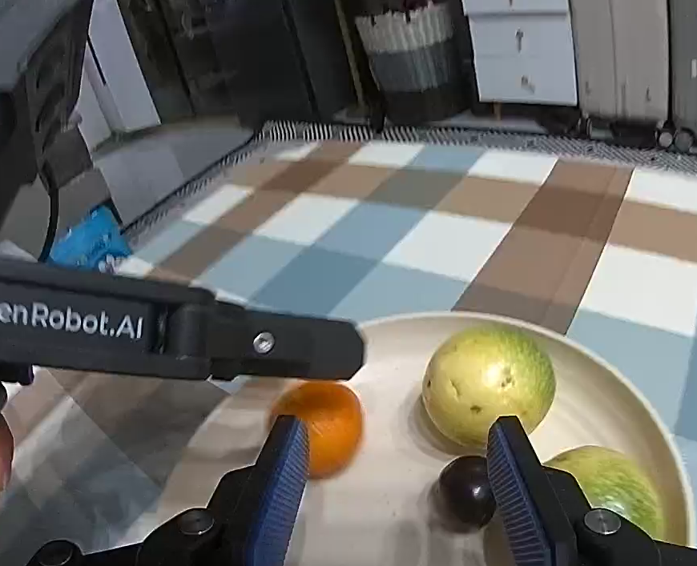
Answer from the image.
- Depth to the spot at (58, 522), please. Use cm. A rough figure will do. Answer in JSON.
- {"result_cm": 21}
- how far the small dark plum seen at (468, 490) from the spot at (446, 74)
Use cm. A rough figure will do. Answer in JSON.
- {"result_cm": 177}
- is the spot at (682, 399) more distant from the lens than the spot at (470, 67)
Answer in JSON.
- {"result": false}
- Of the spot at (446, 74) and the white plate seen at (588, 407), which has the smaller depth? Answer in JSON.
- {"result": "white plate seen at (588, 407)"}
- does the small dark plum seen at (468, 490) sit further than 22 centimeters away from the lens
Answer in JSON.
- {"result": false}
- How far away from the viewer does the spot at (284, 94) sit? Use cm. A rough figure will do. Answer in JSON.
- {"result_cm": 206}
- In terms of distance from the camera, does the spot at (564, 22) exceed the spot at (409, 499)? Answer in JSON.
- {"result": true}
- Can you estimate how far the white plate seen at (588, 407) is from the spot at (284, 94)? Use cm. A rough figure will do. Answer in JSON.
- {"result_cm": 212}
